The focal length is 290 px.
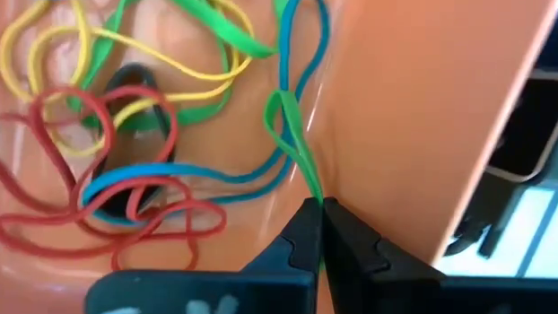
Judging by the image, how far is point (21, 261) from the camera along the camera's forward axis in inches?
4.71

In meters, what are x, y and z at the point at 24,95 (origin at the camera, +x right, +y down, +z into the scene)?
(-0.089, -0.022, 0.103)

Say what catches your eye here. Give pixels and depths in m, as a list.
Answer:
- bin (416, 105): 0.085 m

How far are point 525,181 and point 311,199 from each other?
0.088 metres

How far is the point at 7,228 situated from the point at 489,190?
8.00 inches

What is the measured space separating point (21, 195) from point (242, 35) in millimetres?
103

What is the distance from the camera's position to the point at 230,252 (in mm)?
138

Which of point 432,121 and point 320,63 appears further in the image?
point 320,63

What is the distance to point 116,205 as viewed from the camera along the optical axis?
11.2 cm

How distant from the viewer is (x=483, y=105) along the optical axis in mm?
68

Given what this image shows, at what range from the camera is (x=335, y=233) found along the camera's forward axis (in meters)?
0.080

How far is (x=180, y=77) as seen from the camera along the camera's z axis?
0.115 m

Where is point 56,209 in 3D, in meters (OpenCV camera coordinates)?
(-0.090, 0.021, 0.117)

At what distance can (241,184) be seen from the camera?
0.132 meters

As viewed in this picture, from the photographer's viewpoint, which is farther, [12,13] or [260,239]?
[260,239]

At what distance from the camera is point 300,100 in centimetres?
12.8

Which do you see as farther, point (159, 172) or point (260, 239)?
point (260, 239)

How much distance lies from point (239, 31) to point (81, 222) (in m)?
0.097
